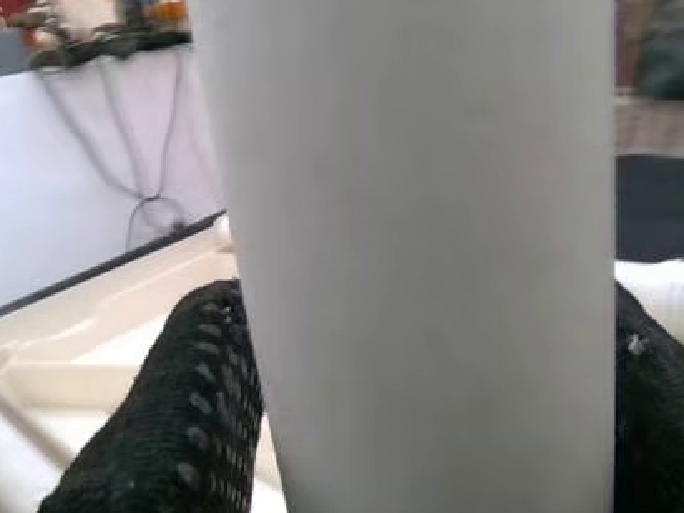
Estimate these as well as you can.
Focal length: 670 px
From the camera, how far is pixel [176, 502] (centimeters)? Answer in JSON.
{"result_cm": 5.8}
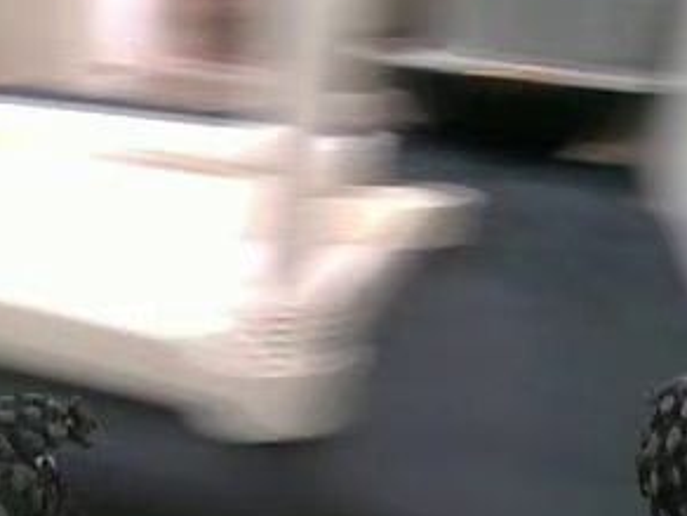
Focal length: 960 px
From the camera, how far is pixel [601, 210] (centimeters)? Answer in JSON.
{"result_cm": 84.2}
